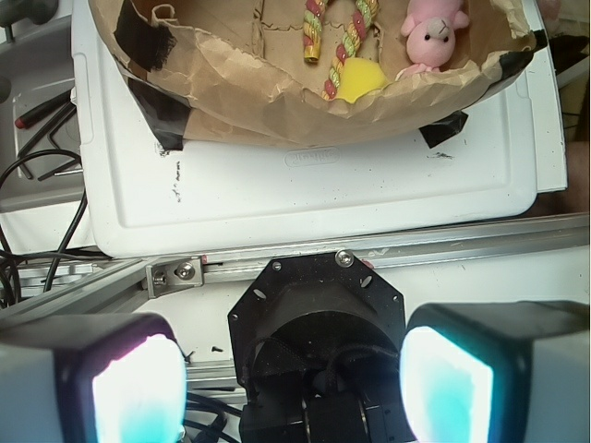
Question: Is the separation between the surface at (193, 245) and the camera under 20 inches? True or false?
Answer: true

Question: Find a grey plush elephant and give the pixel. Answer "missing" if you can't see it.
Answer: missing

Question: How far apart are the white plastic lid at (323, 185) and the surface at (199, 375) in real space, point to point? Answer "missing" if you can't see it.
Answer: about 8.2 inches

